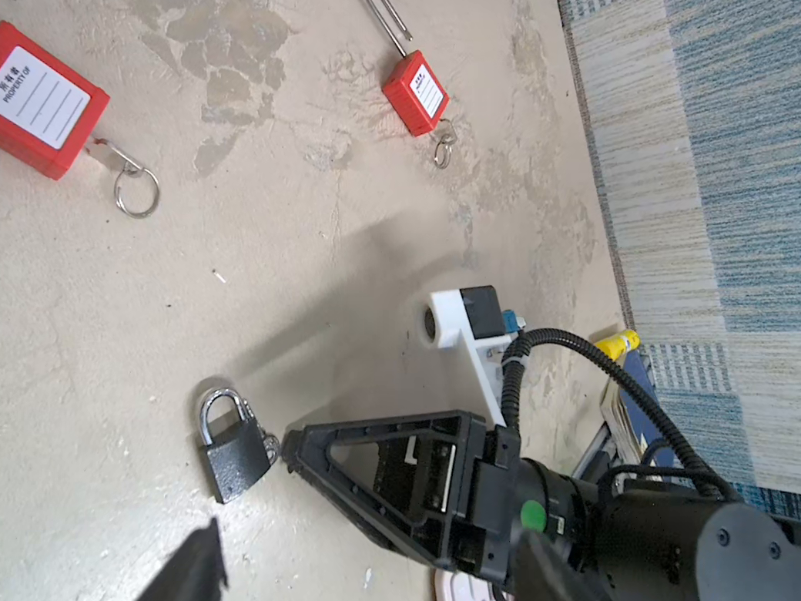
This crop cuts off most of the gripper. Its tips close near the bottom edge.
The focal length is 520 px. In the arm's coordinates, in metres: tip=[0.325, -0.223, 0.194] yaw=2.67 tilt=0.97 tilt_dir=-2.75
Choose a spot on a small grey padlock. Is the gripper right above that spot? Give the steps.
Small grey padlock: at (241, 454)
Spot straight below the gripper: (70, 460)
Error right in the picture ≈ 0.076 m
Error up in the picture ≈ -0.004 m
Picture right, in the arm's axes = (cos(yaw), sin(yaw)) = (cos(2.67), sin(2.67)) = (-0.891, 0.454)
Picture up, in the arm's axes = (-sin(yaw), cos(yaw)) = (-0.454, -0.891)
Move = error right * picture right + error up * picture up = 0.076 * (-0.891, 0.454) + (-0.004) * (-0.454, -0.891) = (-0.066, 0.038) m
Target = tip + move = (0.325, -0.223) + (-0.066, 0.038) = (0.259, -0.185) m
Distance to move = sqrt((-0.066)^2 + 0.038^2) = 0.076 m
Lined up (within 0.02 m)? 0.076 >= 0.02, so no
